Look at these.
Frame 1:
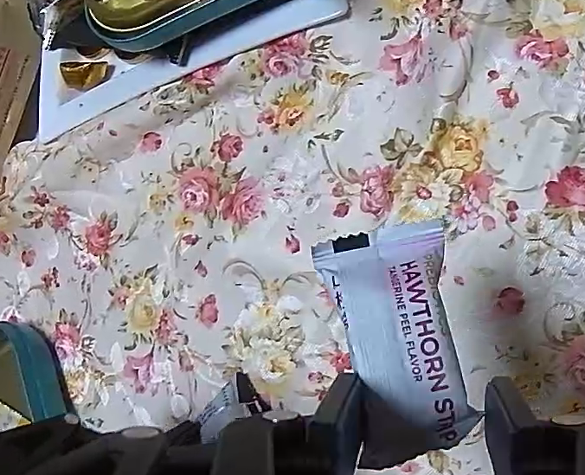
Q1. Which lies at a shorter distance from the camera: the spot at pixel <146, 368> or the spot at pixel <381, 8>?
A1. The spot at pixel <381, 8>.

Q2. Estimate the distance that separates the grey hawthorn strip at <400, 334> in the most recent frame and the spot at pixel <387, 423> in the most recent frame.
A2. Approximately 2.0 centimetres.

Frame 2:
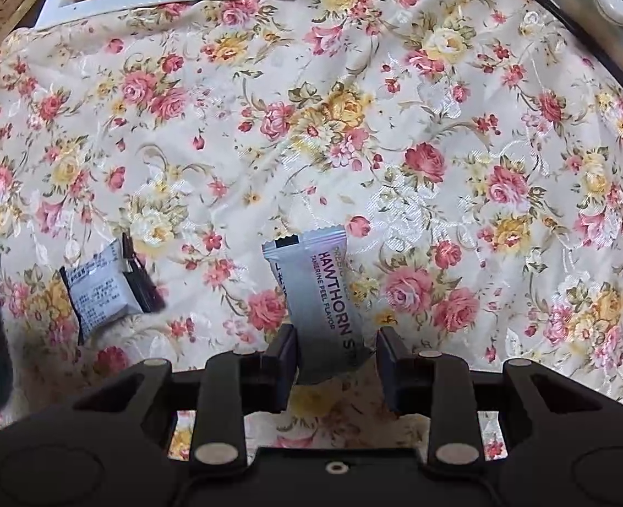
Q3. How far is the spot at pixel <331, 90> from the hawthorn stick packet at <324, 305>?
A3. Approximately 14.4 centimetres.

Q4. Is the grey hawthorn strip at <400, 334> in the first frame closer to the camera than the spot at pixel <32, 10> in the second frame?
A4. Yes.

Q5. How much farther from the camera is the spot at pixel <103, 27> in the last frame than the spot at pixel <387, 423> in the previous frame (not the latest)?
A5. 9.5 centimetres.

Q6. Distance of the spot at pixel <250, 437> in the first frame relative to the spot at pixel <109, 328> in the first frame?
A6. Approximately 29.6 centimetres.

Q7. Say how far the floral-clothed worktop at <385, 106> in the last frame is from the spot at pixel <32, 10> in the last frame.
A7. Approximately 31.8 centimetres.

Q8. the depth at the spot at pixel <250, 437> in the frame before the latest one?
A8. Approximately 9.2 centimetres.

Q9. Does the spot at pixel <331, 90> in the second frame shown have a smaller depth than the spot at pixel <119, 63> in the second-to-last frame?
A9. Yes.

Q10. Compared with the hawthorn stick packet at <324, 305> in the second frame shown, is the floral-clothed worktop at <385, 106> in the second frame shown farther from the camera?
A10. Yes.

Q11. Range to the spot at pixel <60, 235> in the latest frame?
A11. Approximately 23.8 centimetres.

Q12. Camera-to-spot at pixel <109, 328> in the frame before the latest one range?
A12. Approximately 36.9 centimetres.

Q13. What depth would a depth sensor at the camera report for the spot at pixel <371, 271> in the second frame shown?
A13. Approximately 22.5 centimetres.

